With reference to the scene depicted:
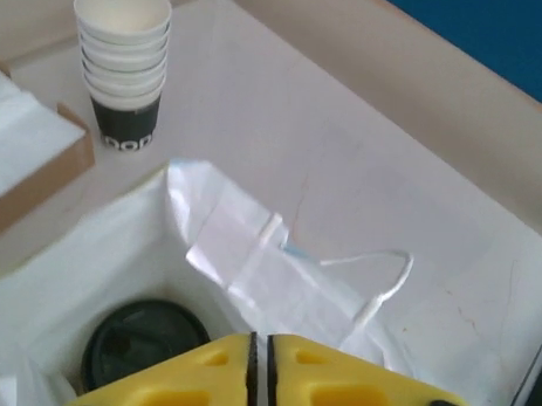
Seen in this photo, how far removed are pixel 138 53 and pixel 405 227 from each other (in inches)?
14.92

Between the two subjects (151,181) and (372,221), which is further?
(372,221)

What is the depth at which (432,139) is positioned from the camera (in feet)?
2.39

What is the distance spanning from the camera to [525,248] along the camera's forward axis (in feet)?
2.02

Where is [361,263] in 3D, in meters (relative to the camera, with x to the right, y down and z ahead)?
(0.105, 0.071, 0.544)

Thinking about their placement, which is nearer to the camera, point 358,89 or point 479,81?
point 479,81

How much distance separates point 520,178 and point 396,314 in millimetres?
308

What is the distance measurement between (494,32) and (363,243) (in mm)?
318

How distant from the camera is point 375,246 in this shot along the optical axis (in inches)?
22.17

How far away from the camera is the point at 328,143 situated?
643 mm

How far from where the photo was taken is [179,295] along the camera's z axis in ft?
1.13

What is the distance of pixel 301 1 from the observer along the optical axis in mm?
748

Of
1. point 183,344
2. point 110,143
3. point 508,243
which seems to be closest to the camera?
point 183,344

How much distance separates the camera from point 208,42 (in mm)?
709

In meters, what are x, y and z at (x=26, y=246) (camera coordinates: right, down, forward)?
(-0.252, 0.045, 0.465)

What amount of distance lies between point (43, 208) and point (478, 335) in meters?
0.50

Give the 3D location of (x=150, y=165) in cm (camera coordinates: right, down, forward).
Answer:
(-14.7, -4.6, 55.5)

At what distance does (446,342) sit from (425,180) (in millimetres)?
226

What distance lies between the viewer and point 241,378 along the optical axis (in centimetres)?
7.2

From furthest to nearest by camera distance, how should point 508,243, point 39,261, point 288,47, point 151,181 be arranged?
1. point 288,47
2. point 508,243
3. point 151,181
4. point 39,261

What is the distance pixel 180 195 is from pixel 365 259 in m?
0.34

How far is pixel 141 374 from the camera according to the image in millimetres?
74
